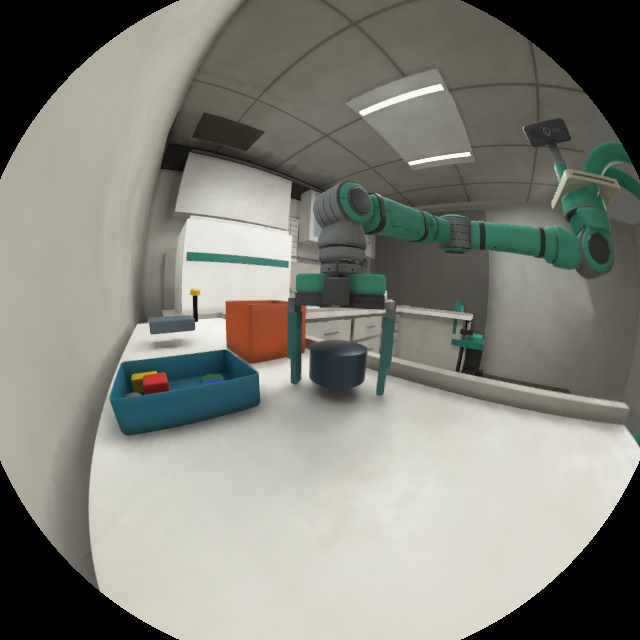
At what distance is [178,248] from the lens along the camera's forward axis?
45.20 inches

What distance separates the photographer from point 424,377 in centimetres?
34.9

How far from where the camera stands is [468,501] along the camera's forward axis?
9.7cm

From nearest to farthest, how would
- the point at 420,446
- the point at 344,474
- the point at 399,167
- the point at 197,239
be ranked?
the point at 344,474
the point at 420,446
the point at 197,239
the point at 399,167

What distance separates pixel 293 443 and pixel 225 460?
75 mm

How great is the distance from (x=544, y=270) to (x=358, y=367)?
3.581m

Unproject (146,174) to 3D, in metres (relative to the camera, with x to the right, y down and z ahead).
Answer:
(-0.917, -0.769, 0.648)

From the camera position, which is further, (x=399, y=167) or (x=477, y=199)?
(x=477, y=199)

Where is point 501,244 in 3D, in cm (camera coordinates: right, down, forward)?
(45.0, -18.7, 36.1)

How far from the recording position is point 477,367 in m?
2.290

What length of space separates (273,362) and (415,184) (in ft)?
10.015

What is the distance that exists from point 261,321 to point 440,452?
0.394m

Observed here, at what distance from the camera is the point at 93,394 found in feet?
0.642

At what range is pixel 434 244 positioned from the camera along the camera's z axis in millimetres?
2636

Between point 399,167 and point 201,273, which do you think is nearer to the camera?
point 201,273

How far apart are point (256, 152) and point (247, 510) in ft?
8.893

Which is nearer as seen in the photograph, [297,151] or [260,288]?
[260,288]

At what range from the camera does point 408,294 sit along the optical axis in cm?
302.7

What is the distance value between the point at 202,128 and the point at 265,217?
4.032 ft

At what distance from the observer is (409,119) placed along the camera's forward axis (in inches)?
43.26

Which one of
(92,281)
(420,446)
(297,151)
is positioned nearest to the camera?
(420,446)

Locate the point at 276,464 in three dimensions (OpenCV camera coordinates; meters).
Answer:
(-0.041, 0.137, 0.164)

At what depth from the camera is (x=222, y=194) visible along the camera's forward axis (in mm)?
1646
